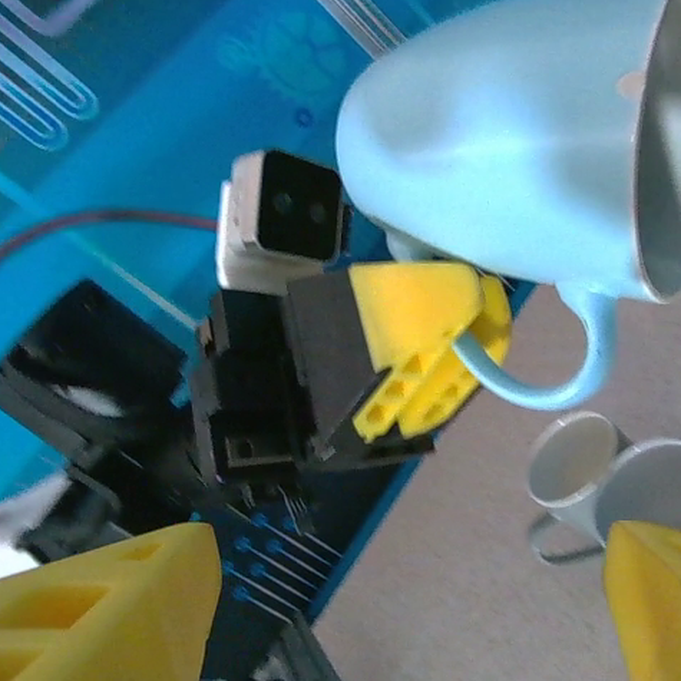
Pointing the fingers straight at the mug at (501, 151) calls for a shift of 2.2cm to the right and 5.4cm up.
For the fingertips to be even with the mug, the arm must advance 7.4cm.
